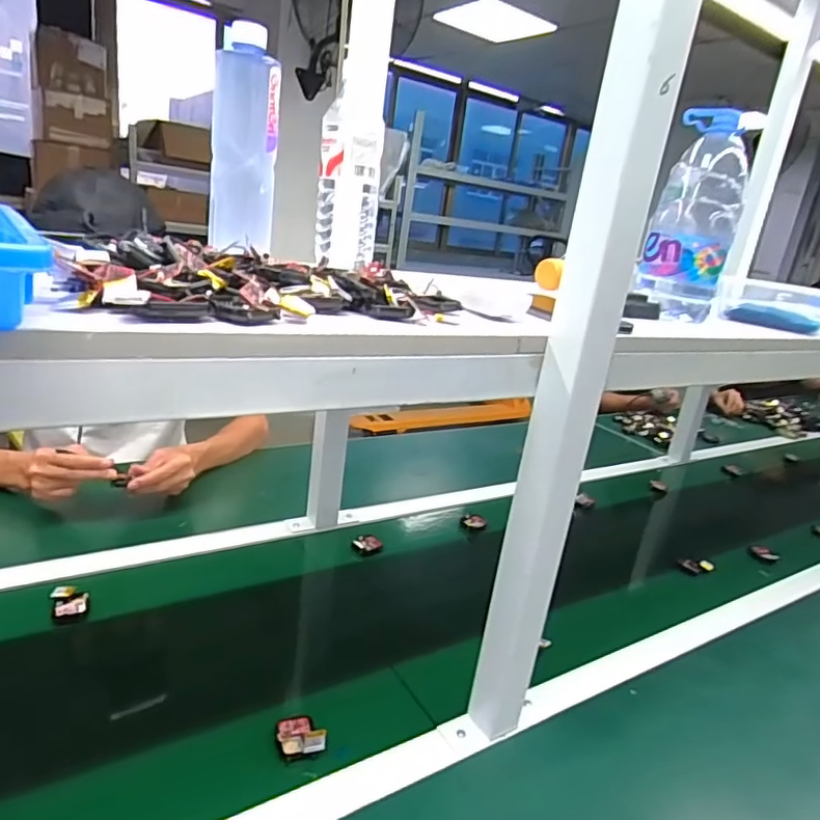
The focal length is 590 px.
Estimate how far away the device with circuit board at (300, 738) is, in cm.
57.4
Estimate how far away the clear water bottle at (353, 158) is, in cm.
64.1
